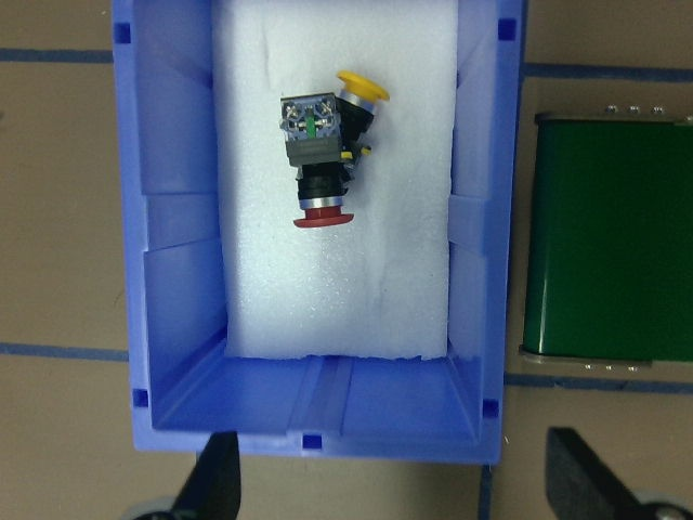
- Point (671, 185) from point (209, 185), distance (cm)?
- The distance is about 29.8 cm.
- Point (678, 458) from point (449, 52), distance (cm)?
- The distance is about 36.7 cm.
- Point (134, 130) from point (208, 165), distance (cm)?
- The distance is about 9.2 cm.
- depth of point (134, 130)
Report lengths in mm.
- About 256 mm.
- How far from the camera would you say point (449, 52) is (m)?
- Its depth is about 0.344 m.
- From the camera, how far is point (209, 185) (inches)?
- It's 13.7 in away.
